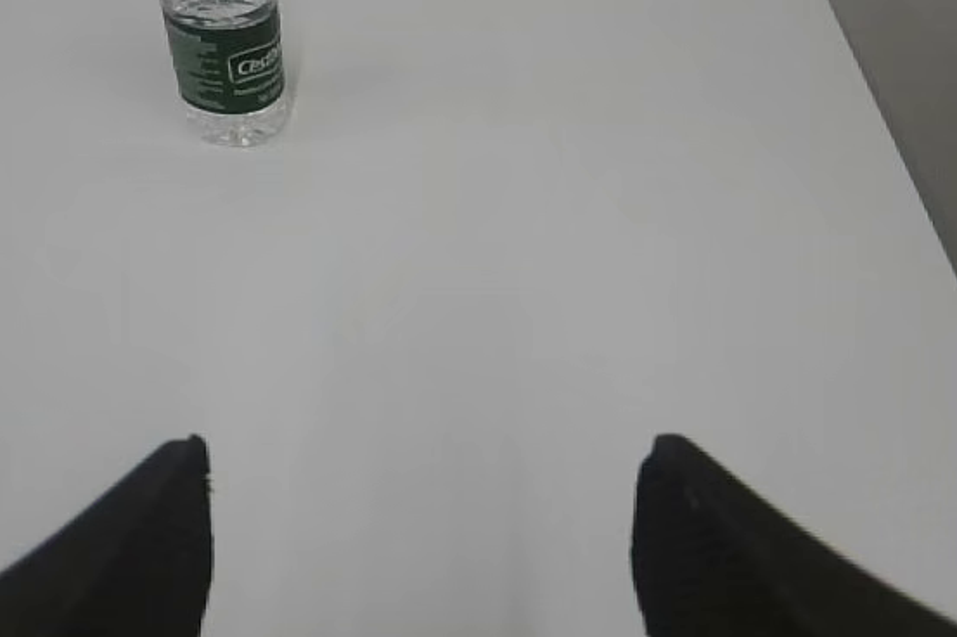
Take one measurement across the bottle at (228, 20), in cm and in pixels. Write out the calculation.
Actual size ≈ 5.8 cm
Opposite edges: (166, 30), (279, 12)
Size in pixels = √((279 - 166)² + (30 - 12)²) = 114 px
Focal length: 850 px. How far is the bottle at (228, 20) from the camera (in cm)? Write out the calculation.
Distance = focal length × actual size / size in pixels = 850 × 5.8 / 114 = 43.2 cm
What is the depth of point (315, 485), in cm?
35.8
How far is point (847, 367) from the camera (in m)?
0.41
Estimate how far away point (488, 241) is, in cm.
45.1
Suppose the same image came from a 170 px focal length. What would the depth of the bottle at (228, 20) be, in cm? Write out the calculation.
Distance = focal length × actual size / size in pixels = 170 × 5.8 / 114 = 8.6 cm
